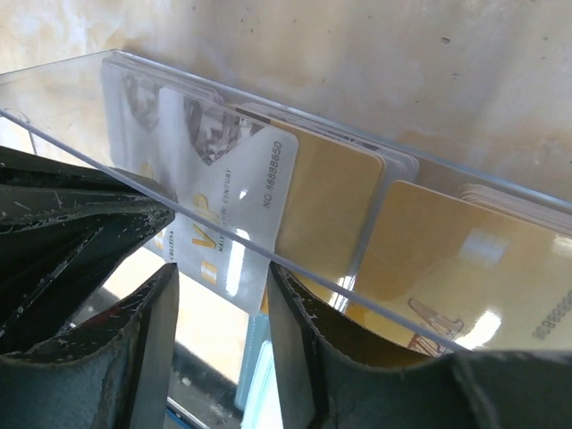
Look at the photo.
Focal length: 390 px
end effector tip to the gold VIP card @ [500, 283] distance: 8.8 cm
